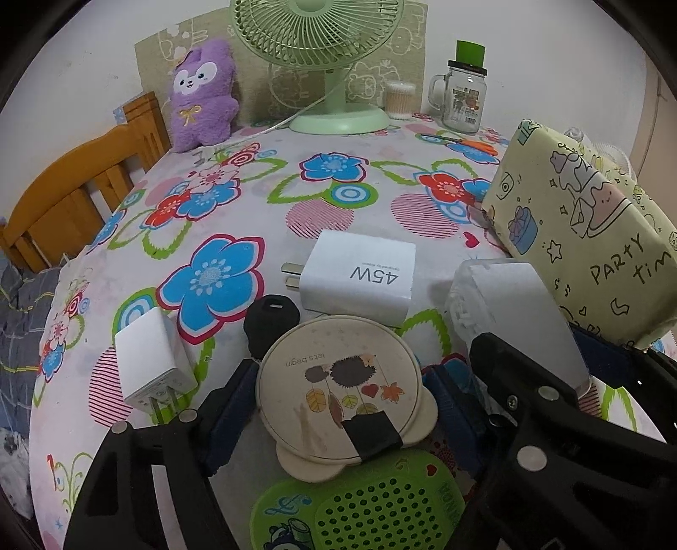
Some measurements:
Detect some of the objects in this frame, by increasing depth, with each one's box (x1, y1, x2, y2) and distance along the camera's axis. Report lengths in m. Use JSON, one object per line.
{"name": "white power adapter", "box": [115, 307, 197, 418], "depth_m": 0.098}
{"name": "white power adapter", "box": [282, 230, 416, 327], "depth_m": 0.126}
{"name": "glass mason jar", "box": [428, 60, 487, 134], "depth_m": 0.332}
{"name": "cotton swab container", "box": [384, 81, 416, 120], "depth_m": 0.376}

